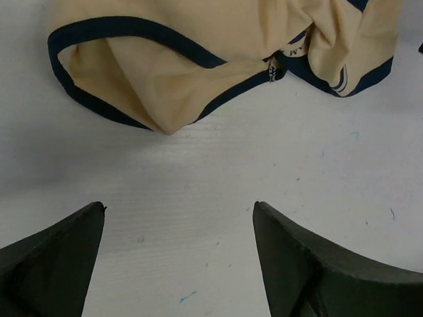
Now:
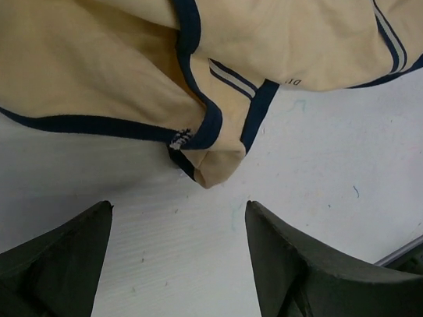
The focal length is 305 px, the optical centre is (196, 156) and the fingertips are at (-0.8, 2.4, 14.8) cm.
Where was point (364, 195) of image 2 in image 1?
[399, 217]
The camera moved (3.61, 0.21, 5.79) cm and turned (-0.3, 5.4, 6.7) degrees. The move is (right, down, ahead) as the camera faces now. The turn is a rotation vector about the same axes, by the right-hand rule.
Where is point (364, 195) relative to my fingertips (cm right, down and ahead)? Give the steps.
Match in image 1: (399, 217)
Lens distortion: small
With the camera's turn undone = (399, 217) rotated by (0.3, -5.4, -6.7) degrees = (365, 191)
Disparity in y = 191 - 195 = -4 px, too small to triangulate
Estimated depth ≈ 32.5 cm
Right of the camera ≈ 18.1 cm
Down from the camera ≈ 4.2 cm
Offset = (right, down, depth) - fingertips = (18.1, 4.2, 32.5) - (-0.8, 2.4, 14.8) = (18.9, 1.8, 17.7) cm
Would closing now pinch that exact spot? no
